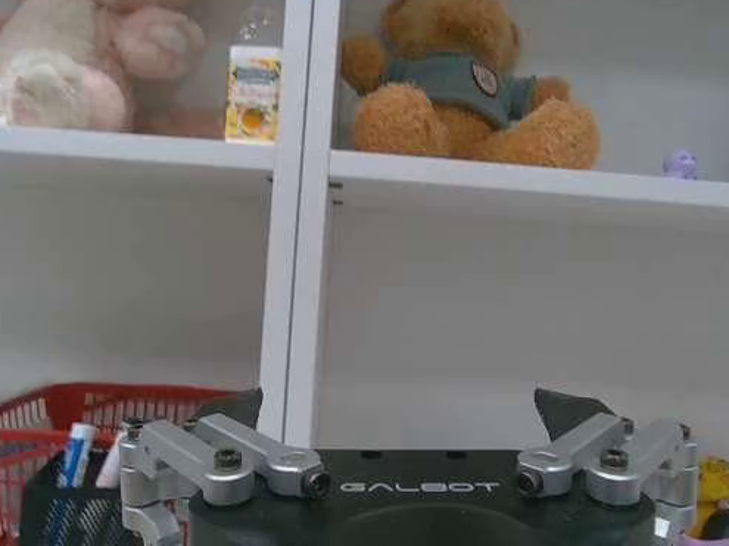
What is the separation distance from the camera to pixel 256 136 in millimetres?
433

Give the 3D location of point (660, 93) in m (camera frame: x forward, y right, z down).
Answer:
(0.651, 0.339, -0.206)

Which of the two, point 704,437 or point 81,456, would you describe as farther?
point 704,437

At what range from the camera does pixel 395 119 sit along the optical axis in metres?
0.415

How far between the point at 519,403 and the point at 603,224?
8.69 inches

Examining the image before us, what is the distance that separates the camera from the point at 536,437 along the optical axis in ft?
2.167

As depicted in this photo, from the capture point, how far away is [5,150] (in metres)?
0.398

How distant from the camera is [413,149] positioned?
42.1cm

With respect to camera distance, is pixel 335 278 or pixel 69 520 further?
pixel 335 278

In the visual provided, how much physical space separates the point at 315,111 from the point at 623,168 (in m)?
0.413

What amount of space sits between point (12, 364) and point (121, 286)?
14.8 cm

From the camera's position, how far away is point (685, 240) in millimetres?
654

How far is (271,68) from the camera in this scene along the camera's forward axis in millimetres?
432

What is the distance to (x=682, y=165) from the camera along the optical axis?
1.635 feet

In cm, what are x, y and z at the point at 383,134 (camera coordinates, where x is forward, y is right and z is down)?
(41.7, 1.4, -10.0)

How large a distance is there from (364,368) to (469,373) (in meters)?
0.118

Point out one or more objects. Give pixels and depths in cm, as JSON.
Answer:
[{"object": "holder", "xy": [77, 536], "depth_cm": 37.5}]

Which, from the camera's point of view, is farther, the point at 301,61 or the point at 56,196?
the point at 56,196
